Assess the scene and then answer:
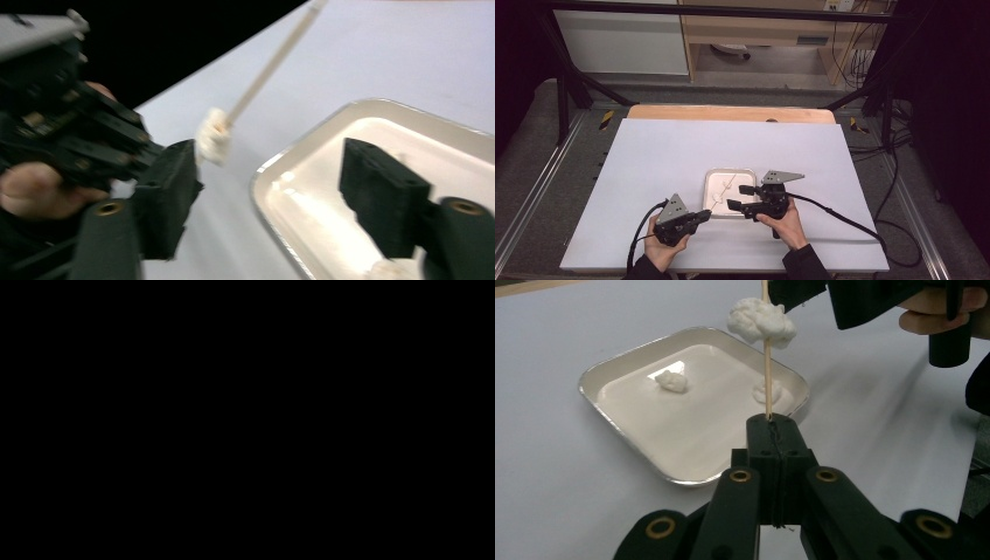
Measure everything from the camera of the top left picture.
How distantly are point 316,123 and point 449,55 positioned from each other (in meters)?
0.157

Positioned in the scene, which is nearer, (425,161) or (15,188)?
(15,188)

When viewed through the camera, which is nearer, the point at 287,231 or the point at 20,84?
the point at 20,84

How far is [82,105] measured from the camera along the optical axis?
0.156m

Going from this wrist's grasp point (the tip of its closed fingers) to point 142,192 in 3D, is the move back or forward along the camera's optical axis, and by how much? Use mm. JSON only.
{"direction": "back", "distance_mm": 42}

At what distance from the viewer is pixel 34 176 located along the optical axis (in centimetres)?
14.6

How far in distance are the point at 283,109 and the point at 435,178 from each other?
170mm

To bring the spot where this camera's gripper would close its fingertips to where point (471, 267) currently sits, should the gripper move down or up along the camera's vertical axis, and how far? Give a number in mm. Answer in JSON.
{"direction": "down", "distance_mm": 16}

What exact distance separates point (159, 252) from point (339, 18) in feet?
1.562

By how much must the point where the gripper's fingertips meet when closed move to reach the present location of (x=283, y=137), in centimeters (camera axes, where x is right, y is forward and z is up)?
(3.0, 15.7, 1.1)

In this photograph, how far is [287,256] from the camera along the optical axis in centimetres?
17.9

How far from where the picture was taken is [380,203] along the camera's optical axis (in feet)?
0.248

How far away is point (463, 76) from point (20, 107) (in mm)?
344

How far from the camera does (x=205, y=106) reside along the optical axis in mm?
385

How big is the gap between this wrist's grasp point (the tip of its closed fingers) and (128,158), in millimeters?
94

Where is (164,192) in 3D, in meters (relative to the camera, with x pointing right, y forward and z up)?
(-0.023, 0.071, -0.014)

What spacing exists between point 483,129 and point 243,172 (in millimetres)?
198

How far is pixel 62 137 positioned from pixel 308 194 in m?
0.176

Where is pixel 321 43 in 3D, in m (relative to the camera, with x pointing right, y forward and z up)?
(0.117, 0.393, 0.151)

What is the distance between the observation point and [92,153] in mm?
148

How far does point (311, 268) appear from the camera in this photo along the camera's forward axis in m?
0.161

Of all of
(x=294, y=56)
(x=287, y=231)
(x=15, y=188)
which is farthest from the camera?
(x=294, y=56)

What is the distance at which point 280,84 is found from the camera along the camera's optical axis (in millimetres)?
349

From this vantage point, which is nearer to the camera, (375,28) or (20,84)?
(20,84)

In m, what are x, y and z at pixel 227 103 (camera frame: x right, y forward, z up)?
(-0.028, 0.366, 0.054)

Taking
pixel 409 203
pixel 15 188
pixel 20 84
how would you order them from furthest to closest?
pixel 15 188 → pixel 20 84 → pixel 409 203

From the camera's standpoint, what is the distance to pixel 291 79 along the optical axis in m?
0.349
